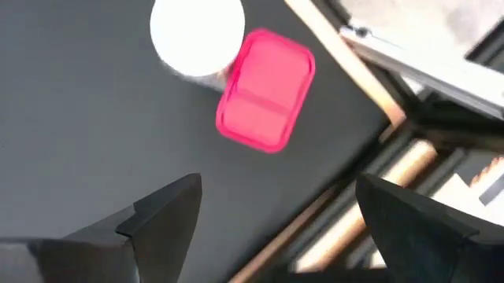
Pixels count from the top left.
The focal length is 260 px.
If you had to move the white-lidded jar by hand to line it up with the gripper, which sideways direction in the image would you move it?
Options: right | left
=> right
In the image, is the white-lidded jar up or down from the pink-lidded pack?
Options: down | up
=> up
